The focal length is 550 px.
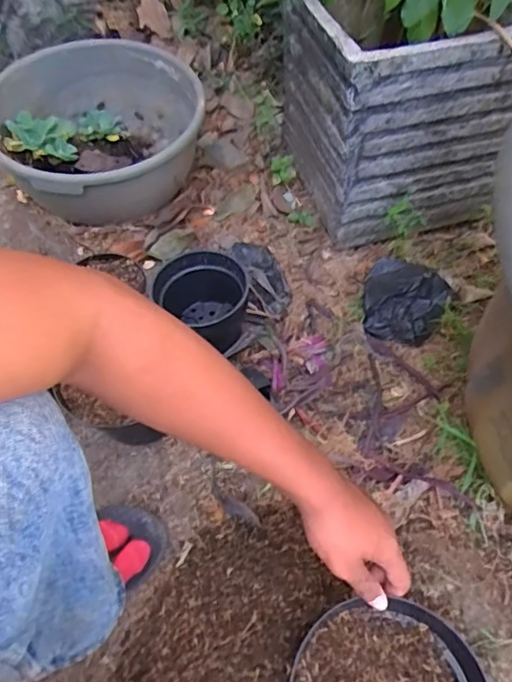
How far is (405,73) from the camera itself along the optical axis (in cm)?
75.4

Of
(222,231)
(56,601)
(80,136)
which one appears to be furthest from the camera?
(80,136)

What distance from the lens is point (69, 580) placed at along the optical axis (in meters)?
0.489

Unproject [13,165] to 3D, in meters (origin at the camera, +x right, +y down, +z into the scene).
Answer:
(-0.404, -0.290, 0.927)

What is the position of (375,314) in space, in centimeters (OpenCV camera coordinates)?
(19.2, -4.2, 88.3)

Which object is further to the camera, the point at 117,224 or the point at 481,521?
the point at 117,224

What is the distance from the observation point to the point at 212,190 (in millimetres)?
1102

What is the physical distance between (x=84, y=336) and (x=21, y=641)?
0.324 metres

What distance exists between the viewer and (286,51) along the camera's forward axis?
981 mm

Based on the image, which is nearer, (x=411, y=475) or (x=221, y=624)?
(x=221, y=624)

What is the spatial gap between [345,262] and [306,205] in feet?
0.475

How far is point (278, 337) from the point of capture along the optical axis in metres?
0.875

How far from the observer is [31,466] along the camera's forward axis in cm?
31.3

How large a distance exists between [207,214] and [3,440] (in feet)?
2.581

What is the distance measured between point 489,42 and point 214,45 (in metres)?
0.767

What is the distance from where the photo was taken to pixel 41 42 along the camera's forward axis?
3.928ft

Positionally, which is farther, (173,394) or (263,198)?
(263,198)

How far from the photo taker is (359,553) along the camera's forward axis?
0.472 m

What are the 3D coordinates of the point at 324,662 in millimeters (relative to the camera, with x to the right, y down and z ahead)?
(62, 289, 486)

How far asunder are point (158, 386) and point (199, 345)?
0.048 metres

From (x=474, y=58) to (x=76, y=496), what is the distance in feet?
2.467

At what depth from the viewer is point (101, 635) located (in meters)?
0.559

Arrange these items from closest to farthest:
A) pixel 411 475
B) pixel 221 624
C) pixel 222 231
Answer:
pixel 221 624, pixel 411 475, pixel 222 231
